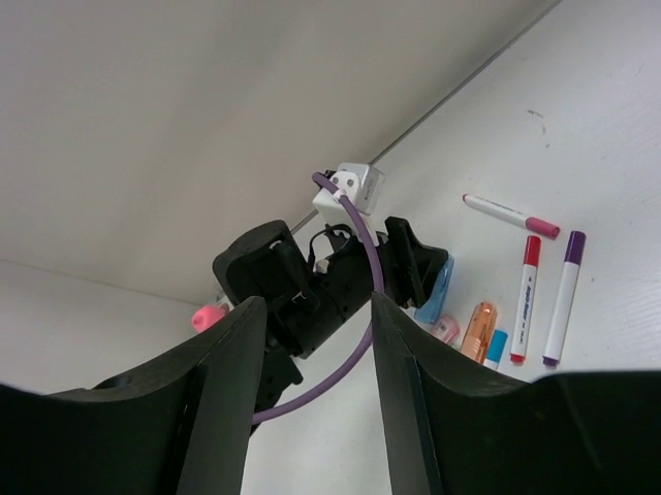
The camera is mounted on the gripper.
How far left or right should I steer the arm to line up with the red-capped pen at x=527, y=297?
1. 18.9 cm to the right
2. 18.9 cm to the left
1. 18.9 cm to the right
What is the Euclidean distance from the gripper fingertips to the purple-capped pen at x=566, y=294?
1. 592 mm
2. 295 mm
2. 295 mm
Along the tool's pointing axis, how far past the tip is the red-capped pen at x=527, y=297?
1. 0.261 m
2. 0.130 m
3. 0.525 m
2. 0.130 m
